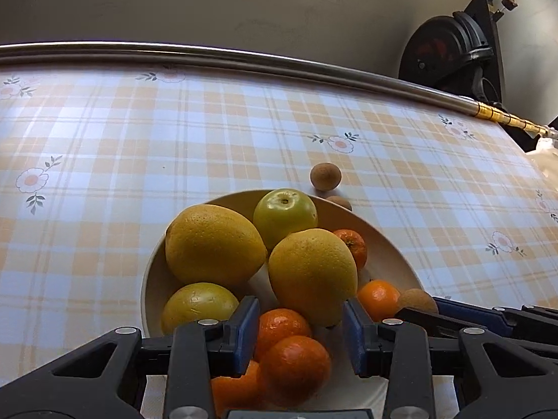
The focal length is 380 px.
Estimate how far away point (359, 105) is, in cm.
50.5
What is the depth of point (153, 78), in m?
0.416
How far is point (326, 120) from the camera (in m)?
0.448
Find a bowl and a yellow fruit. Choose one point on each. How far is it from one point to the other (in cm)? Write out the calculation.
Bowl: at (346, 390), depth ~ 20.3 cm
Yellow fruit: at (312, 268), depth ~ 21.7 cm
Gap across the image ~ 7.5 cm
Depth gap = 21.7 - 20.3 = 1.4 cm
Total distance = sqrt(gap across the image**2 + depth gap**2) = sqrt(7.5**2 + 1.4**2) = 7.6 cm
